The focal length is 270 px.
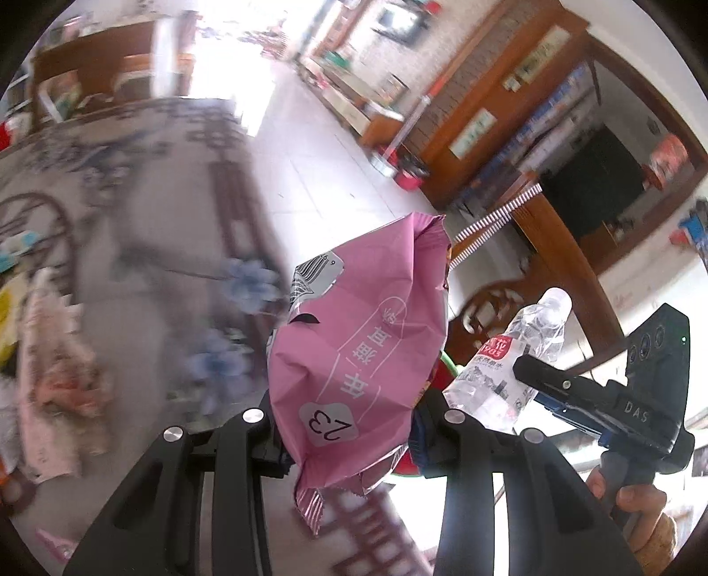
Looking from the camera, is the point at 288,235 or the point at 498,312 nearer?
the point at 498,312

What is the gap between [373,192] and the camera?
6.091ft

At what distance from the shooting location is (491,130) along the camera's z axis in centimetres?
156.4

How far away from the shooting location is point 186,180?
0.286 meters

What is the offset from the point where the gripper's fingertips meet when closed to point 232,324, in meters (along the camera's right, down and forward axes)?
(-0.113, -0.011, 0.104)

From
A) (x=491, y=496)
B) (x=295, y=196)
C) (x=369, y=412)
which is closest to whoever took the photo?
(x=491, y=496)

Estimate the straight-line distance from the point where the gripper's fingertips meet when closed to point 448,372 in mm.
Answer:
366

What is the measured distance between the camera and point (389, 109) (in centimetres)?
205.1

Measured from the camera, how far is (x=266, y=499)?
170 millimetres

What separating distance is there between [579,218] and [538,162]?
92.5cm

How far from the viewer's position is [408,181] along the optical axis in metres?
2.016

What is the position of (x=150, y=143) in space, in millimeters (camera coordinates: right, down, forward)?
(-321, -244, 285)

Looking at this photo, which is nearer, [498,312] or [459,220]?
[498,312]

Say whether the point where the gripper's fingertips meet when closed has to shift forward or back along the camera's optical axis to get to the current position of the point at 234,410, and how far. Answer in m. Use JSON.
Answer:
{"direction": "forward", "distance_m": 0.068}

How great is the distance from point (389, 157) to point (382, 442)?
231.8 centimetres

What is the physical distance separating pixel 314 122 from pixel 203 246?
2441mm

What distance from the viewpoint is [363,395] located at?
76 millimetres

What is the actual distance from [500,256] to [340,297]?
2699 millimetres

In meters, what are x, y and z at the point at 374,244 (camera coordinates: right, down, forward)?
(0.008, -0.021, 0.104)

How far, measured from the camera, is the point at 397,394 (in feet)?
0.258

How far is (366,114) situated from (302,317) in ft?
8.475

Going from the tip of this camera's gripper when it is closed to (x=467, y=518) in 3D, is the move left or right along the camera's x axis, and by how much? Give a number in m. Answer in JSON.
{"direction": "right", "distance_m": 0.025}

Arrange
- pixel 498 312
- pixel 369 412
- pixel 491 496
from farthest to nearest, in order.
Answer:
pixel 498 312 > pixel 369 412 > pixel 491 496

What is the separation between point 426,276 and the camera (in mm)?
102

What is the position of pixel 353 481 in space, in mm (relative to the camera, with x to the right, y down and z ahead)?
(0, 71, 88)

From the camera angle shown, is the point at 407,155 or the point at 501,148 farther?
the point at 407,155

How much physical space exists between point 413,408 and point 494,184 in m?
2.618
